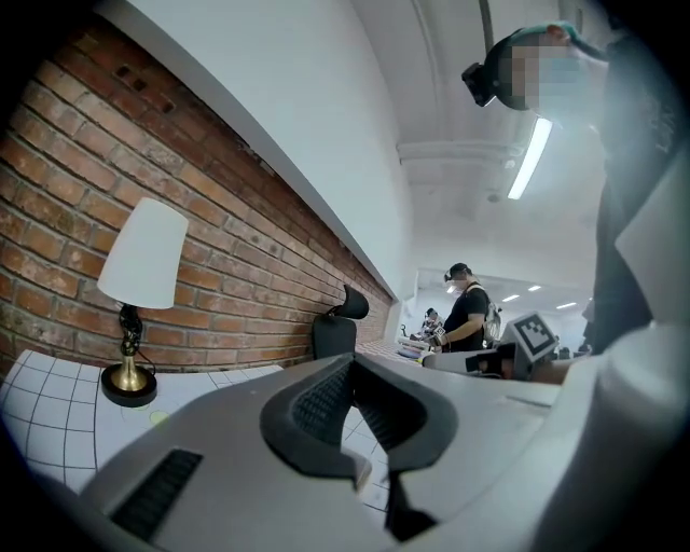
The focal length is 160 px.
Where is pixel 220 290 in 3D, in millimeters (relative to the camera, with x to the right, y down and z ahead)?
(-384, 44, 418)

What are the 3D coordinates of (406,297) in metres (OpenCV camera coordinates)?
(1.091, 0.387, 2.871)

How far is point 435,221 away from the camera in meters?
3.040

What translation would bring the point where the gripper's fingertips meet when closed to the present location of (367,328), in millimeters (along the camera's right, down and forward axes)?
(209, 527, 1634)

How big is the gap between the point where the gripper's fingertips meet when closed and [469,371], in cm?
16.7

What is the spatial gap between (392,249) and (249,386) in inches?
69.58

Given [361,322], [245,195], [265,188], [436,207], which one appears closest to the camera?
[245,195]

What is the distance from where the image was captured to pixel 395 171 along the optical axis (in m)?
1.496

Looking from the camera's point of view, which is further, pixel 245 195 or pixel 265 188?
pixel 265 188

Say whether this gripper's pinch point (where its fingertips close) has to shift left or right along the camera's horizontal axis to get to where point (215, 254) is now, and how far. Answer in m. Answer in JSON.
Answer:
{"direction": "left", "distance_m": 0.389}

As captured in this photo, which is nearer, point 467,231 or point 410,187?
point 410,187

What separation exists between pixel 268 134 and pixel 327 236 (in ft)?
1.890

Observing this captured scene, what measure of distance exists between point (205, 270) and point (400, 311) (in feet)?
9.203

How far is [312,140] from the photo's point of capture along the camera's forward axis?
1.534 feet

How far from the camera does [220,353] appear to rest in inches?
16.52

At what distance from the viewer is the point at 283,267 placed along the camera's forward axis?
2.078 feet

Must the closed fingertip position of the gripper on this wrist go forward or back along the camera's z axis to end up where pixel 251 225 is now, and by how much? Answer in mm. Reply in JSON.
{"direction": "forward", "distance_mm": 375}

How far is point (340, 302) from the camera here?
1.116m

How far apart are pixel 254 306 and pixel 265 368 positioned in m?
0.248

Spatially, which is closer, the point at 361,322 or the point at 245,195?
the point at 245,195

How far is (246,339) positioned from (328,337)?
38.6cm

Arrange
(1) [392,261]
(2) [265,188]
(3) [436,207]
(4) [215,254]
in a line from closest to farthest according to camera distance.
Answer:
(4) [215,254]
(2) [265,188]
(1) [392,261]
(3) [436,207]

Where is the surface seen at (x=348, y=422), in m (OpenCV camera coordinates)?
(0.003, 0.409, 0.364)

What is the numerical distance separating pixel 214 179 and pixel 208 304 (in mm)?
360

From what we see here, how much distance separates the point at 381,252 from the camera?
1334mm

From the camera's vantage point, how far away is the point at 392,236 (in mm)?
1656

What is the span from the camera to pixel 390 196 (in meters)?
1.415
